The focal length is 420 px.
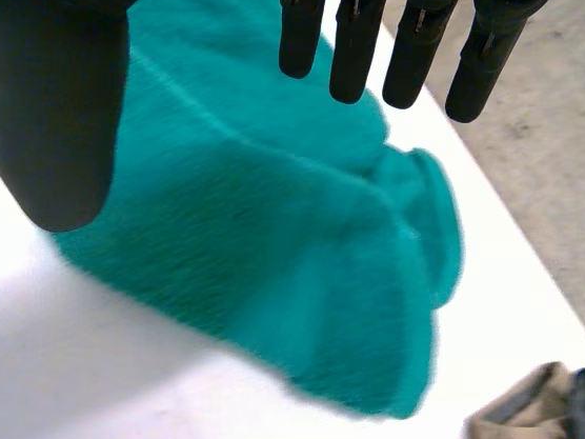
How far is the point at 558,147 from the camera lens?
530mm

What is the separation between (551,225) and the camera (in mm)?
550

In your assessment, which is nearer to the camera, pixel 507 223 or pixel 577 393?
pixel 577 393

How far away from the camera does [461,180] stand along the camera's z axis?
0.524 meters

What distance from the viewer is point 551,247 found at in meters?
0.555

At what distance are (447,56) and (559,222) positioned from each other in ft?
0.913

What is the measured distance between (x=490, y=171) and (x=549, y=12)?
0.694ft

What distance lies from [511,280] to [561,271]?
0.435 feet

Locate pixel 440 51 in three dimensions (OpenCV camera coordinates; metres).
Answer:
(0.218, -0.249, 0.602)

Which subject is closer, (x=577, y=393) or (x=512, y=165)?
(x=577, y=393)

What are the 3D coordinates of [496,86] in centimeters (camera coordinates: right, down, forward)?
(28.1, -18.3, 56.3)

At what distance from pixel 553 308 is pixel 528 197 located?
0.149 meters

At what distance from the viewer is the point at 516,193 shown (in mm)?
571

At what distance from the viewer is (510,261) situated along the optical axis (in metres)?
0.498

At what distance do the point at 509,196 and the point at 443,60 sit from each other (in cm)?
21.9

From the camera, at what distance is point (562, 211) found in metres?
0.539

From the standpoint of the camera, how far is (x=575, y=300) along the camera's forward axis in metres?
0.546

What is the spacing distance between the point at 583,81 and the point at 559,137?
0.232 feet

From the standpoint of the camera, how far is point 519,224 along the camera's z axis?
575 millimetres

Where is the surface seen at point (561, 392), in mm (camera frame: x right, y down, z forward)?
(206, 132, 321)
